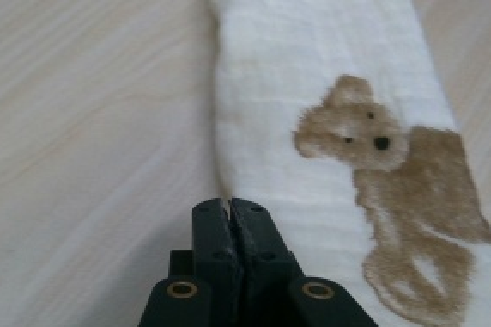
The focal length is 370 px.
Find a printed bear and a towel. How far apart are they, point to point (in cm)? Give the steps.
Printed bear: pixel (418, 200), depth ≈ 12.5 cm
Towel: pixel (342, 150), depth ≈ 13.3 cm
Difference across the image ≈ 2.9 cm
Depth difference = 13.3 - 12.5 = 0.8 cm
Total distance = √(difference across the image² + depth difference²) = √(2.9² + 0.8²) = 3.0 cm
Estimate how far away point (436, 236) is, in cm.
12.2
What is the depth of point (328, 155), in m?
0.132
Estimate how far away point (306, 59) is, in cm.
14.7
